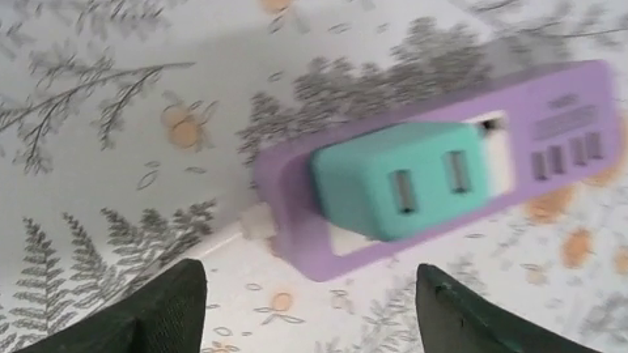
> Swiping the purple power strip at (559, 128) toward the gripper: right or left, from the camera's view?
Left.
> Would cropping away the left half of this picture keep the purple power strip at (559, 128) in view?
Yes.
> If the photo is cropped starting at the lower edge, would the teal plug at (408, 181) be removed before the purple power strip at (559, 128)?
Yes.
